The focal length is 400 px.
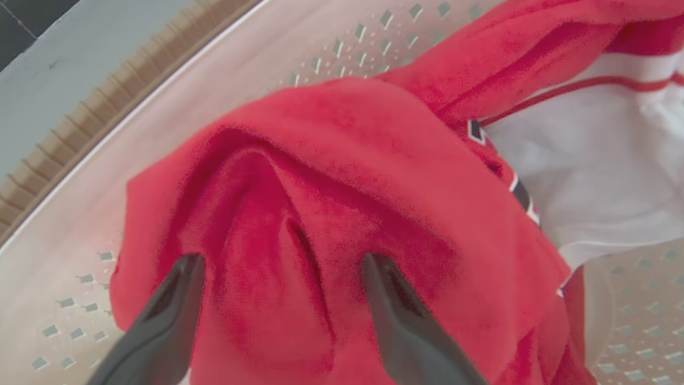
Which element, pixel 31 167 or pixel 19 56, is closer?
pixel 31 167

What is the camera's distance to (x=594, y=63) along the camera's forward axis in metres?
0.151

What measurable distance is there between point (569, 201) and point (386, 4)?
0.361 ft

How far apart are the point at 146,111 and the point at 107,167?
0.027 m

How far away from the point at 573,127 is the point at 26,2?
40.7 cm

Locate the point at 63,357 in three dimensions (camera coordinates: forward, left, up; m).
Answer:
(0.174, 0.133, -0.079)

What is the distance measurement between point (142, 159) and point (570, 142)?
16.9cm

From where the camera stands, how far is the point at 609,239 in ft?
0.547

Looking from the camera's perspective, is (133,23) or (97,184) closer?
(97,184)

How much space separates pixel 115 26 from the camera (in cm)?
33.6

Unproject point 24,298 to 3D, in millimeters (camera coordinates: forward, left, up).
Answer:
(146, 128, -43)

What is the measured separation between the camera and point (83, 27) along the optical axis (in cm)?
33.7

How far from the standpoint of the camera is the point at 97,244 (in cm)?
16.6

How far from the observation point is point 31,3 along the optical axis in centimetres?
31.4

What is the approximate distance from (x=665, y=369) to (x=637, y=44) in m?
0.120

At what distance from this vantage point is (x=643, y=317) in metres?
0.177

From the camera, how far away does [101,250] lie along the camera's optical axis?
6.69 inches

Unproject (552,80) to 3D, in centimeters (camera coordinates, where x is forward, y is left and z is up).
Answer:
(15.2, -7.4, 3.9)

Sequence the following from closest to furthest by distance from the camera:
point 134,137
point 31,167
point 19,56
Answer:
point 31,167, point 134,137, point 19,56

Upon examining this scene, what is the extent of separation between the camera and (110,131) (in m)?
0.141

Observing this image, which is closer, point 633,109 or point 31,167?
point 31,167

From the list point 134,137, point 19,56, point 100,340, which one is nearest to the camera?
point 134,137

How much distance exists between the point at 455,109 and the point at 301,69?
0.073m
